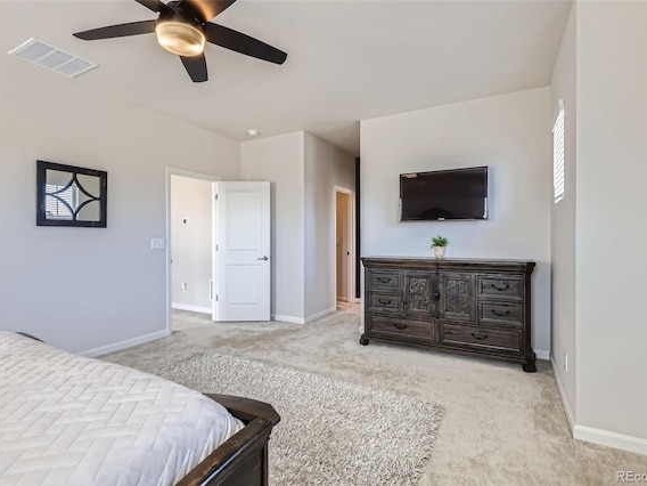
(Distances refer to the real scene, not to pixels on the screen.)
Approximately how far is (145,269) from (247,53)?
2.75 metres

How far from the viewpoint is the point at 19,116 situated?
2887 mm

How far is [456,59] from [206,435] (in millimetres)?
3074

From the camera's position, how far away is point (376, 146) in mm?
4152

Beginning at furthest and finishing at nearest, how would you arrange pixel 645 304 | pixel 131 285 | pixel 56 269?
pixel 131 285 → pixel 56 269 → pixel 645 304

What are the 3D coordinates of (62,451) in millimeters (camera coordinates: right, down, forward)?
(-593, 471, 778)

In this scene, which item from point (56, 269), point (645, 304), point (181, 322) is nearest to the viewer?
point (645, 304)

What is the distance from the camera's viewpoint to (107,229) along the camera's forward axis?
3.53m

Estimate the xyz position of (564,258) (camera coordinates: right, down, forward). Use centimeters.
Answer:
(171, 11, 241)

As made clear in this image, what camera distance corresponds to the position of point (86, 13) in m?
2.20

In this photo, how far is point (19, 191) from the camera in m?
2.90

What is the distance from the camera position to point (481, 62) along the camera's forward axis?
282 centimetres

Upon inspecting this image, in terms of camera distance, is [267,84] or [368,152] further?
[368,152]

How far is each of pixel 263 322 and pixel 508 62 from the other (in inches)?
160

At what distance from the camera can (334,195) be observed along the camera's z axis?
5.51 metres

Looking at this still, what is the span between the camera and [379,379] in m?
2.79

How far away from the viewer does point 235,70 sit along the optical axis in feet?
9.63

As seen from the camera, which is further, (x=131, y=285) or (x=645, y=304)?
(x=131, y=285)

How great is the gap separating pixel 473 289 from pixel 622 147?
5.39 feet

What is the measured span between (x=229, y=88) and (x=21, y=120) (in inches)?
69.1

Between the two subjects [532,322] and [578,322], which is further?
[532,322]

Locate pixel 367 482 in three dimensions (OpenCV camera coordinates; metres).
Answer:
(0.21, 1.12, 1.60)

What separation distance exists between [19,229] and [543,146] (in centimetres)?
477
